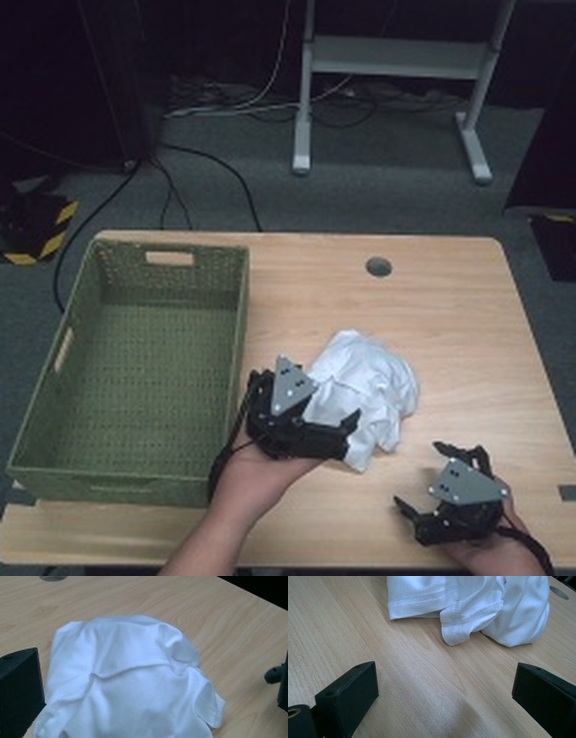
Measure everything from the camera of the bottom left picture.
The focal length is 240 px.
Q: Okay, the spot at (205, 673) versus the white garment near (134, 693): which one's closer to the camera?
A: The white garment near (134, 693).
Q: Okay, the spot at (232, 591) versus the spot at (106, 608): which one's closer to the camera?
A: The spot at (106, 608).
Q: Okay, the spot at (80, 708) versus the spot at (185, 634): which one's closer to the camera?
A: The spot at (80, 708).
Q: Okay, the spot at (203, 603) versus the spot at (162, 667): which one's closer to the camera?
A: The spot at (162, 667).
